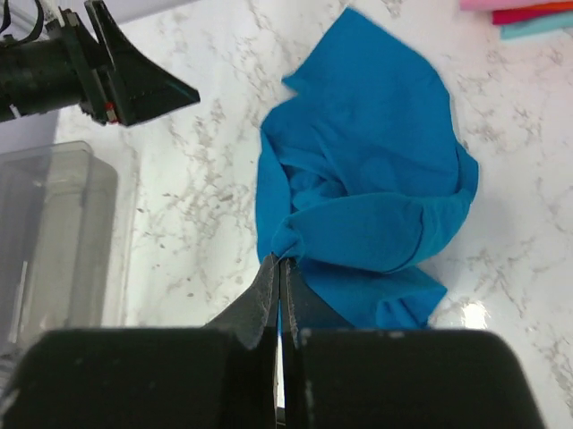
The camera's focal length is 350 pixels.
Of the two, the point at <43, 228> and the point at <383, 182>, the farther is the point at <43, 228>.
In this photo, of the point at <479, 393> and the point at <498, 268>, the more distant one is the point at <498, 268>.
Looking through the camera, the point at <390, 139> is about 18.6 inches away.
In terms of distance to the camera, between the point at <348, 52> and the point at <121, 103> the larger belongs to the point at <348, 52>.
